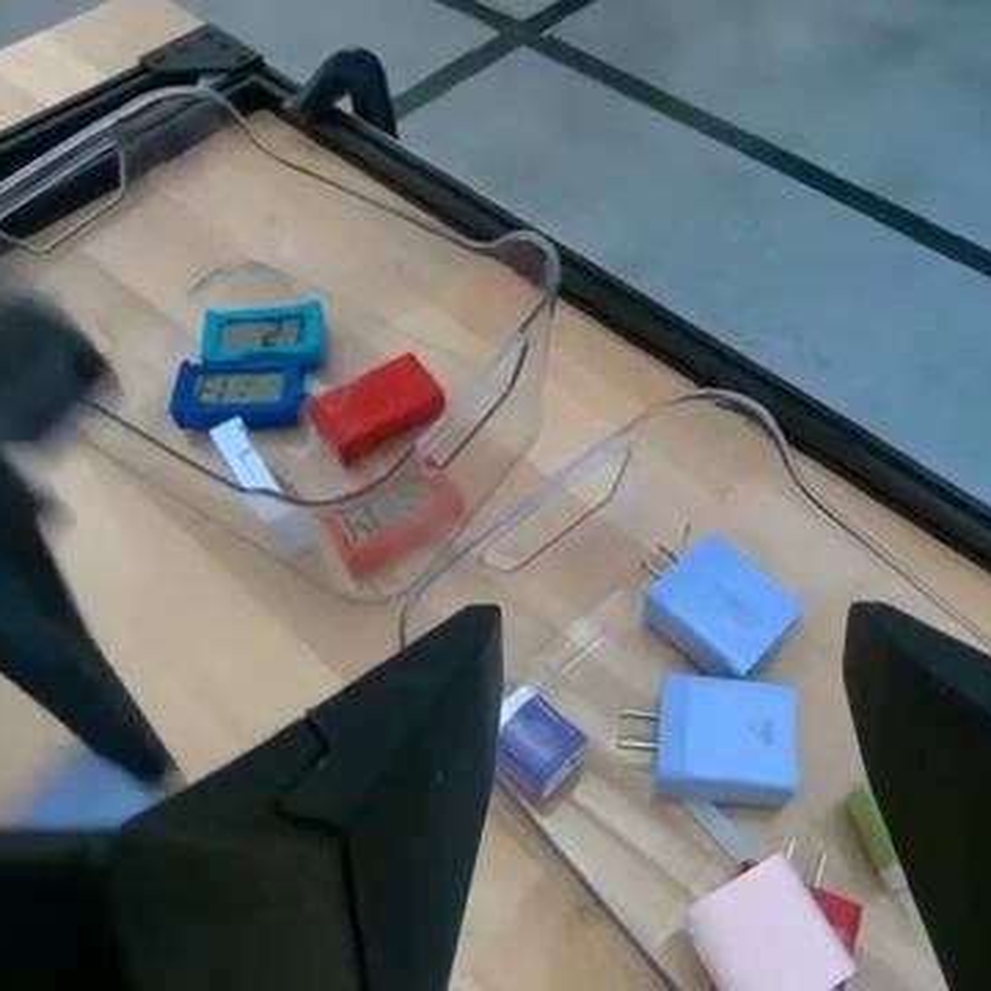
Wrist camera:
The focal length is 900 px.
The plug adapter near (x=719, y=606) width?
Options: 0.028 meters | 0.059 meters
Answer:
0.059 meters
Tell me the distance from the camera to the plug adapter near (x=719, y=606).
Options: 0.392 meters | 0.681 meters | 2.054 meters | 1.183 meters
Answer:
0.392 meters
